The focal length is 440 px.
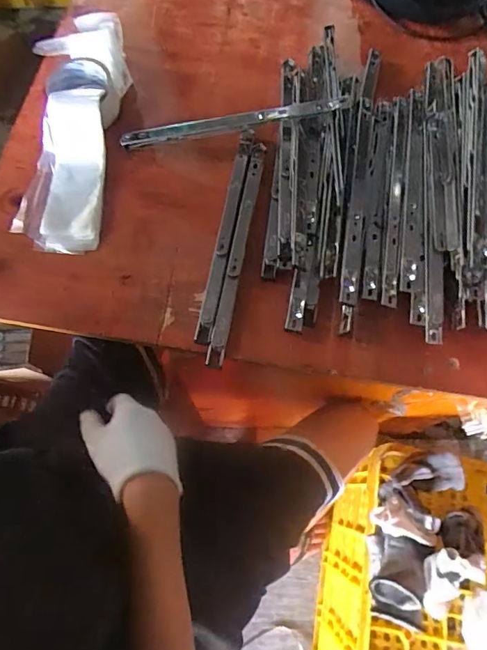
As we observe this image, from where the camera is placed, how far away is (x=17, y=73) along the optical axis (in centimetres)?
132.1

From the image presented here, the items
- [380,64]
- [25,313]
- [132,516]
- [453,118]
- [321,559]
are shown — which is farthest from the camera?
[321,559]

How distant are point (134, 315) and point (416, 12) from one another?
69.5 cm

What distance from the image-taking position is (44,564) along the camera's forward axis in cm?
40.5

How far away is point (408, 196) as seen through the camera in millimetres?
544

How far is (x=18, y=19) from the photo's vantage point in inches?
57.54

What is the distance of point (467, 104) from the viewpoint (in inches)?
21.42

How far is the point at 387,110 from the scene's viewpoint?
0.596 metres

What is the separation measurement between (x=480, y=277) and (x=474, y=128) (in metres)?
0.189

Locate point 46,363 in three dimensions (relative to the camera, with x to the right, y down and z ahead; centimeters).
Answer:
(-30.8, 6.0, 68.4)

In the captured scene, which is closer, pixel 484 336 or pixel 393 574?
pixel 484 336

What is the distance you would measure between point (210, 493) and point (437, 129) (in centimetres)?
53.8

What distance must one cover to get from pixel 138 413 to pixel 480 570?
0.587 metres

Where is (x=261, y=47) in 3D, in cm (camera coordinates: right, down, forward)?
(2.7, -42.3, 66.3)

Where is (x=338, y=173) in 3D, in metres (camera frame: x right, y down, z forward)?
(0.120, -0.192, 0.552)

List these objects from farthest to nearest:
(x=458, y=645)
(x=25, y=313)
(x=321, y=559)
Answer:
(x=321, y=559), (x=458, y=645), (x=25, y=313)

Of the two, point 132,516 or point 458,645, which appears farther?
point 458,645

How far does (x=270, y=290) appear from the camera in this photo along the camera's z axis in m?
0.526

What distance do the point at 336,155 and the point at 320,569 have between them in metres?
0.905

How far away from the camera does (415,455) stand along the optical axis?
2.539 feet

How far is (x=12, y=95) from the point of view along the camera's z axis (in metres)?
1.332

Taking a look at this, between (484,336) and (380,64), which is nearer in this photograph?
(484,336)

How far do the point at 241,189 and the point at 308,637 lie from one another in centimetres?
95.4
